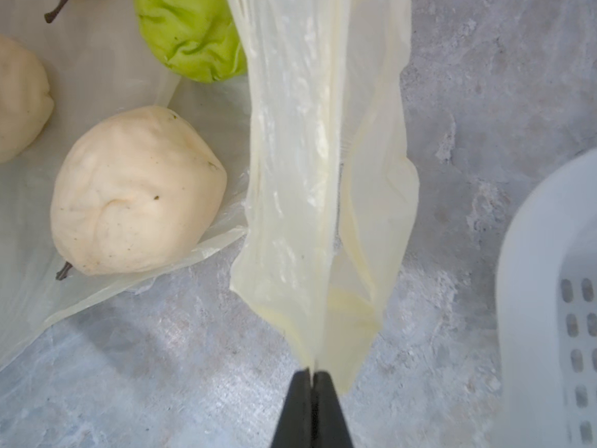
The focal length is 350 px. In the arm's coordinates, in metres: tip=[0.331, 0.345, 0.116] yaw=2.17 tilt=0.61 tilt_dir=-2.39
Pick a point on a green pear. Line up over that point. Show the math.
Green pear: pixel (186, 7)
Going straight down, the gripper lands at: (338, 316)
Offset right in the picture ≈ -0.070 m
Offset up in the picture ≈ 0.141 m
Picture right, in the arm's axes = (cos(yaw), sin(yaw)) = (cos(2.17), sin(2.17)) = (-0.564, 0.826)
Picture up, in the arm's axes = (-sin(yaw), cos(yaw)) = (-0.826, -0.564)
Move = offset right * picture right + offset up * picture up = -0.070 * (-0.564, 0.826) + 0.141 * (-0.826, -0.564) = (-0.077, -0.137) m
New position = tip + move = (0.331, 0.345) + (-0.077, -0.137) = (0.254, 0.208) m
Length of the move = sqrt((-0.077)^2 + (-0.137)^2) = 0.157 m
Lined up to begin with (within 0.02 m)? 0.157 >= 0.02, so no
